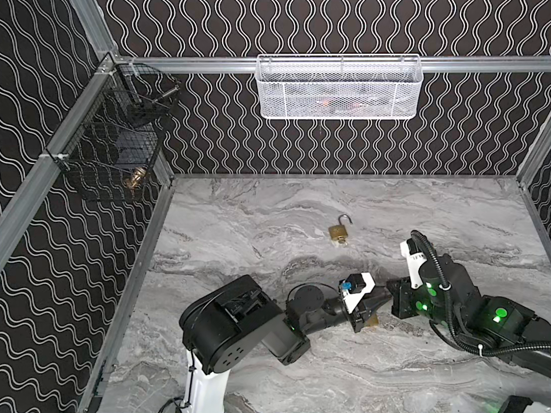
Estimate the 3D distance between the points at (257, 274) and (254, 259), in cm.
5.0
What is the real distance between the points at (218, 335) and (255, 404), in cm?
39.0
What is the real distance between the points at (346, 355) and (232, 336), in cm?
43.8
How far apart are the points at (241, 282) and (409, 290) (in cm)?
30.0
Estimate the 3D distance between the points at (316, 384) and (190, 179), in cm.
75.8
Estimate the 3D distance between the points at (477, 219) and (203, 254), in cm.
80.8
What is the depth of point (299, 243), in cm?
106.9
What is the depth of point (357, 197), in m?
1.18
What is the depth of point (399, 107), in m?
0.92
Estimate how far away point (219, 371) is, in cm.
50.6
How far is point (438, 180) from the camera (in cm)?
123.2
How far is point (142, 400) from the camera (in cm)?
80.9
